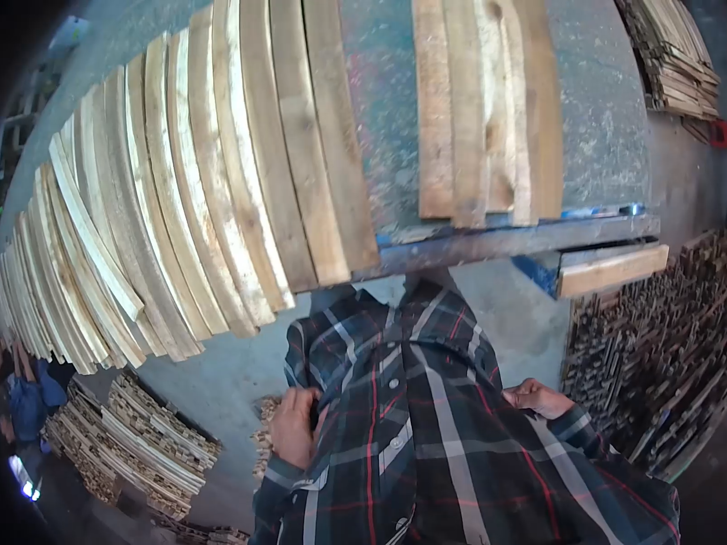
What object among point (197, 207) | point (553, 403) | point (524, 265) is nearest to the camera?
point (553, 403)

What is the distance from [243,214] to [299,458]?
332mm

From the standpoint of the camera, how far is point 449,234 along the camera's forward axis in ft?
1.283

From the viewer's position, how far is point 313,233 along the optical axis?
37.5 cm

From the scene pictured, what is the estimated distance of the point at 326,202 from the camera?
36.0 cm

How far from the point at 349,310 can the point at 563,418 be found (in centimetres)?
43.2

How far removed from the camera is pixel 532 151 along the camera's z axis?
0.322 m

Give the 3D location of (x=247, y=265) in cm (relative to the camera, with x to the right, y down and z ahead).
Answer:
(-17.2, -1.1, 39.1)

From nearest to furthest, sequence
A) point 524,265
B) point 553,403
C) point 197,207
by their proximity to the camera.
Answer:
1. point 553,403
2. point 197,207
3. point 524,265

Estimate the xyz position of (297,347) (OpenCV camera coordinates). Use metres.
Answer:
(-0.121, 0.135, 0.488)

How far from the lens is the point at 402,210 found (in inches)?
15.01

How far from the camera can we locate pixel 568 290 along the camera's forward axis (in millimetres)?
426

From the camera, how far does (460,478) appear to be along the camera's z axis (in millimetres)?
149

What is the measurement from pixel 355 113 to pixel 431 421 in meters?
0.373

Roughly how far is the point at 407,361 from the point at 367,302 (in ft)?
0.803

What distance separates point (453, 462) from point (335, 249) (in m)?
0.295

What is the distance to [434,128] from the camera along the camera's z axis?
1.055ft

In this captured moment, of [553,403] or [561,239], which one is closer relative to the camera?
[553,403]

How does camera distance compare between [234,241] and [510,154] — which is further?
[234,241]

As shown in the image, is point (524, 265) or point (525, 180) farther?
point (524, 265)

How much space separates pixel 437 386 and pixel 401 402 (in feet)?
0.141

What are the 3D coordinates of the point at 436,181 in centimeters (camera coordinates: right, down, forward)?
(9.4, -12.2, 34.8)

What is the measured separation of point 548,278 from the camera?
1.519ft
